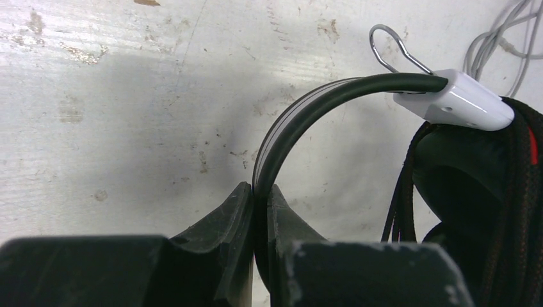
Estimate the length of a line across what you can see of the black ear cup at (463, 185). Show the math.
True span: about 5.2 cm
Opposite edges: (413, 178), (504, 191)
Apparent span = sqrt((504 - 413)^2 + (191 - 178)^2) = 92 px
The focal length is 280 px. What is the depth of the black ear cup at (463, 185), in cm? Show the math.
Distance from the camera = focal length * true span / apparent span = 280 * 5.2 / 92 = 15.8 cm
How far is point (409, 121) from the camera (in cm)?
26.9
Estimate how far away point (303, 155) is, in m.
0.219
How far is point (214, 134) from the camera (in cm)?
18.1
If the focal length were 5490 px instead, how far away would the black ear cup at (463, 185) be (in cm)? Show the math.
Distance from the camera = focal length * true span / apparent span = 5490 * 5.2 / 92 = 310.3 cm
